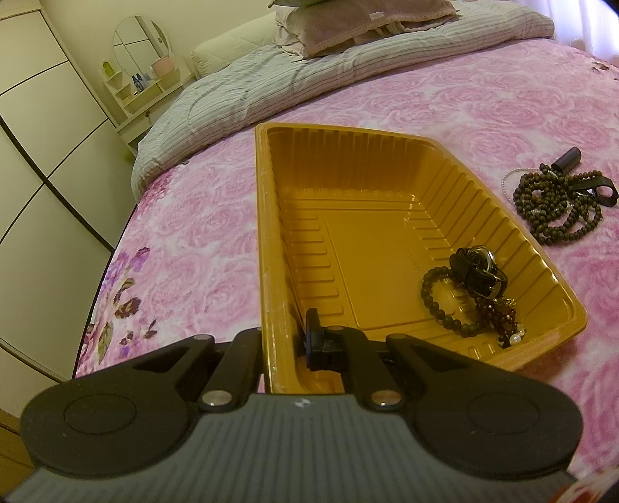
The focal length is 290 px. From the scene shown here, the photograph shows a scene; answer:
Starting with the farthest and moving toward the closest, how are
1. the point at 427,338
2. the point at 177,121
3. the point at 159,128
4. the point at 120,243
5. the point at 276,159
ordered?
the point at 159,128, the point at 177,121, the point at 120,243, the point at 276,159, the point at 427,338

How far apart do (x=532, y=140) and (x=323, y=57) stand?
21.18 inches

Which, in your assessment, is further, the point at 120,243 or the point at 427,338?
the point at 120,243

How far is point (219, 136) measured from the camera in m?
0.692

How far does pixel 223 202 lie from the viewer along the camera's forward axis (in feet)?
1.573

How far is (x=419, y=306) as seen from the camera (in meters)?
0.202

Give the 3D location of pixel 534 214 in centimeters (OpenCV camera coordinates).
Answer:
(24.0, -3.3, 22.5)

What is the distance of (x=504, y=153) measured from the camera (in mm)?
315

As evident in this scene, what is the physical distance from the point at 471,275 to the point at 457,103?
418 millimetres

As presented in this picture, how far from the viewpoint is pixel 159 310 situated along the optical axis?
358 millimetres

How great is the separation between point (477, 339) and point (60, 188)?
1828 mm

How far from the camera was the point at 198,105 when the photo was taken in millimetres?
696

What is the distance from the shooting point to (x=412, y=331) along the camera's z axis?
187mm

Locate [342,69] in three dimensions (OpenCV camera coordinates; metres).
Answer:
(0.097, -0.431, 0.606)

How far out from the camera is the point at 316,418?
50 mm

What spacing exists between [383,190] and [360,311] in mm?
171

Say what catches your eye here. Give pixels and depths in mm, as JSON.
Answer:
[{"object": "yellow tray", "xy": [267, 240], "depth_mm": 154}, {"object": "pink bedspread", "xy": [186, 232], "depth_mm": 464}, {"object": "watch", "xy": [482, 271], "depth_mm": 183}]

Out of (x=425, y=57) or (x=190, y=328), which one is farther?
(x=425, y=57)
